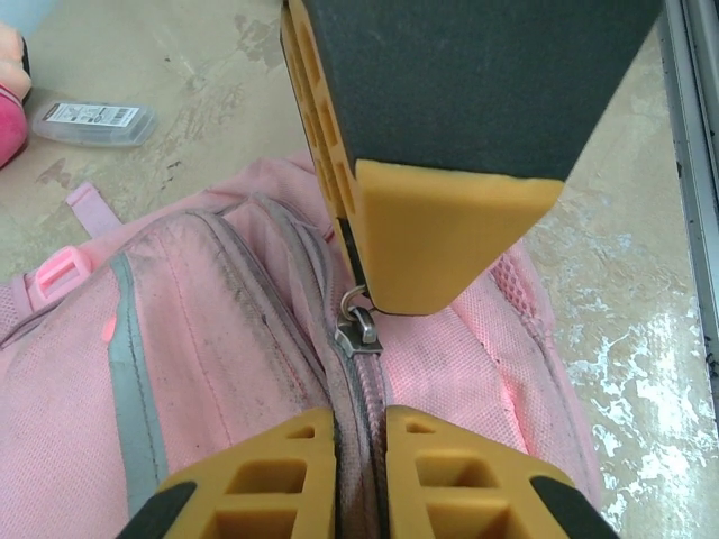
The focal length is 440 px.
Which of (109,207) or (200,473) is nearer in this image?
(200,473)

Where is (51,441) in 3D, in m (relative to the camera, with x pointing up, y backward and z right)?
(-0.065, -0.164, -0.115)

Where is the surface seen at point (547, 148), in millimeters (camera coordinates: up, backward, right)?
(15, -56, 24)

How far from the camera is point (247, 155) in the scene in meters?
0.367

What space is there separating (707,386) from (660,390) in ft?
0.070

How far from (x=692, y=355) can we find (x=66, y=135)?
1.693 ft

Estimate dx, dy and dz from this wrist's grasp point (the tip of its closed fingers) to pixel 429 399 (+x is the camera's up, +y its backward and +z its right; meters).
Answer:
(0.005, -0.008, 0.015)

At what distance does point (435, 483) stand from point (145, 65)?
1.753ft

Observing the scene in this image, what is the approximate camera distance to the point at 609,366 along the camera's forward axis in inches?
8.96

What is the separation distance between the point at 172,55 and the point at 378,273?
50.1 centimetres

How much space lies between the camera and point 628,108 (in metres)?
0.306

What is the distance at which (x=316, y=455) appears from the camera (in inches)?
2.79

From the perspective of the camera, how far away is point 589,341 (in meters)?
0.236

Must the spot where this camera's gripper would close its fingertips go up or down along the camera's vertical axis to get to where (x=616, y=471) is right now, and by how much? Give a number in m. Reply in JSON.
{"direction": "down", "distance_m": 0.060}

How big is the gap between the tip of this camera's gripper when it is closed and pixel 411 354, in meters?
0.022

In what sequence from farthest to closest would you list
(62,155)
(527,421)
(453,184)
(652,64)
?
1. (62,155)
2. (652,64)
3. (527,421)
4. (453,184)

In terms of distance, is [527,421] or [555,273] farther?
[555,273]

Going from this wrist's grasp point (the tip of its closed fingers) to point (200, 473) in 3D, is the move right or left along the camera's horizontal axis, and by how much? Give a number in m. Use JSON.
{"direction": "left", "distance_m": 0.026}

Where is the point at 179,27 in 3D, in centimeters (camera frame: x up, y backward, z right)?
(27.6, -49.8, -20.1)

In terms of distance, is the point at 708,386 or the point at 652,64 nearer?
the point at 708,386

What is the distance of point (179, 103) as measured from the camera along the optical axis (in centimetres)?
42.5

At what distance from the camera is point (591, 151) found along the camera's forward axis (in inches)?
11.63

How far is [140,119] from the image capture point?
1.315 ft

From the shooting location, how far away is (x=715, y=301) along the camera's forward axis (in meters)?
0.234

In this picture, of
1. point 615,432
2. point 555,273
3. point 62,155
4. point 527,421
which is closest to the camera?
point 527,421

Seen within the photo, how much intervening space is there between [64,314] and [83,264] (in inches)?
2.75

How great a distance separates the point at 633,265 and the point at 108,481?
10.84 inches
